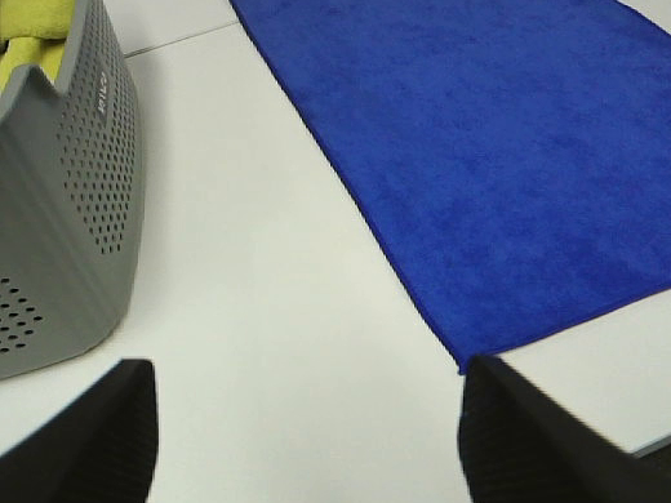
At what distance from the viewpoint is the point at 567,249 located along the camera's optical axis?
45.6cm

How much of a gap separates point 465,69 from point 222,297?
1.044 ft

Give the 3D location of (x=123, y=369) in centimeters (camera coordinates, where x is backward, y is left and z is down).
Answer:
(-10.8, 3.6, 2.0)

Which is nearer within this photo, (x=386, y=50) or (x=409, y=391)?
(x=409, y=391)

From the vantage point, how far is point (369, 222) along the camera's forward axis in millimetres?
494

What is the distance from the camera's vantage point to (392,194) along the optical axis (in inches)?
19.95

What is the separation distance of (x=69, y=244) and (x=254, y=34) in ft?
1.26

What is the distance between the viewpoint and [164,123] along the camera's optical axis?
1.979ft

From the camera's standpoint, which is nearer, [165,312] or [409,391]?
[409,391]

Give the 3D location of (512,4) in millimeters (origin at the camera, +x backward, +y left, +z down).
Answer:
(-658, -181, -253)

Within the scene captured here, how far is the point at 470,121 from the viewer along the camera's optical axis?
0.55m

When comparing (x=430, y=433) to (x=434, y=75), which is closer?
(x=430, y=433)

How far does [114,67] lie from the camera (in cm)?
52.3

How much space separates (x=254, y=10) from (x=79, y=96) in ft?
1.14

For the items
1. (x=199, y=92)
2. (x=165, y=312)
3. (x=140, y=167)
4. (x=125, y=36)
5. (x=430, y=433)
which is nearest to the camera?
(x=430, y=433)

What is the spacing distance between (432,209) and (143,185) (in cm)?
24.5

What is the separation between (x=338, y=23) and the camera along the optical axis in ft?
2.21

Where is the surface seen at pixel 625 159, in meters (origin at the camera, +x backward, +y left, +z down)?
(-0.505, -0.223, -0.072)

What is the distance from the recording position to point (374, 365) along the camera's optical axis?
41.4 centimetres

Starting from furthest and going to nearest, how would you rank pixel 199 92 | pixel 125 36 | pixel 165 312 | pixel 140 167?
pixel 125 36, pixel 199 92, pixel 140 167, pixel 165 312

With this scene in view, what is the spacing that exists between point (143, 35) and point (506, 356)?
54.1 cm

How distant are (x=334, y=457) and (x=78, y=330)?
18.7cm

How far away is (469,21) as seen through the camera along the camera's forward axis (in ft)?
2.13
